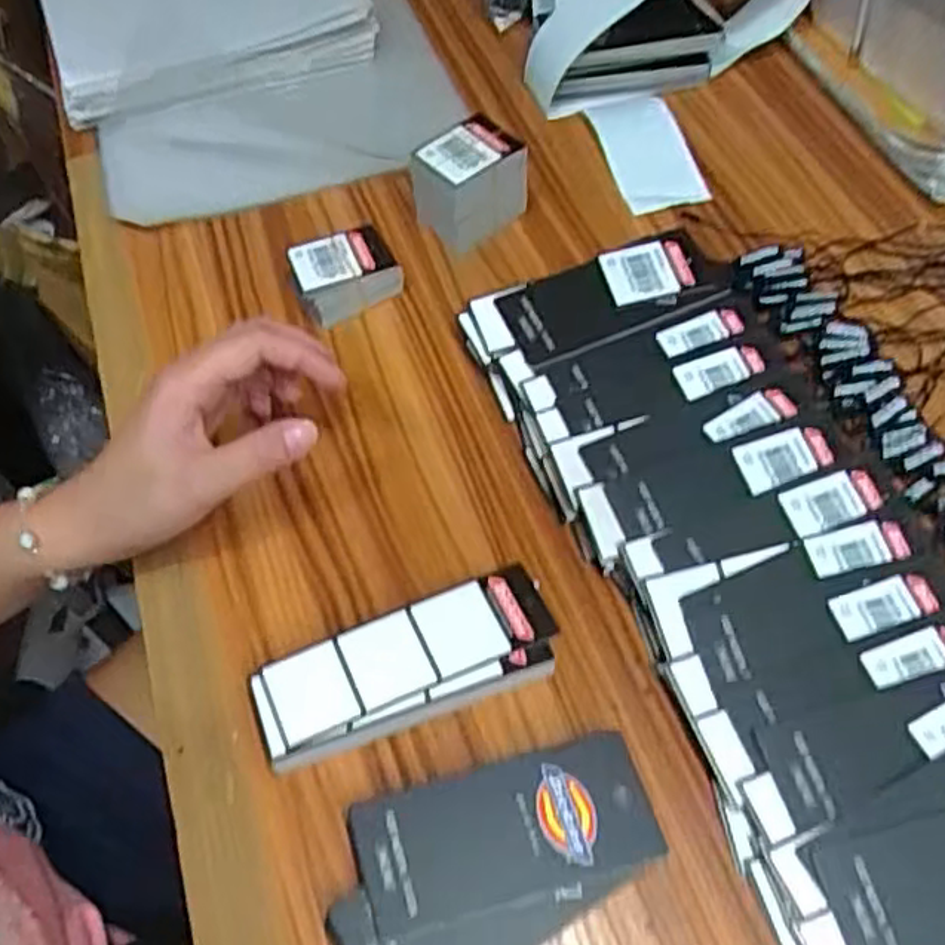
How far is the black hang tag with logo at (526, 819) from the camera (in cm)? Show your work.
Edges: (357, 878), (646, 793)
Physical size ≈ 11.1 cm
Size in the image = √((646 − 357)² + (878 − 793)²) = 301 px
Focal length ≈ 870 px
Distance from the camera = focal length × physical size / size in the image = 870 × 11.1 / 301 = 32.1 cm
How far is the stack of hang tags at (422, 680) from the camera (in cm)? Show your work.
Edges: (256, 723), (550, 612)
Physical size ≈ 13.1 cm
Size in the image = √((550 − 256)² + (723 − 612)²) = 314 px
Distance from the camera = focal length × physical size / size in the image = 870 × 13.1 / 314 = 36.3 cm
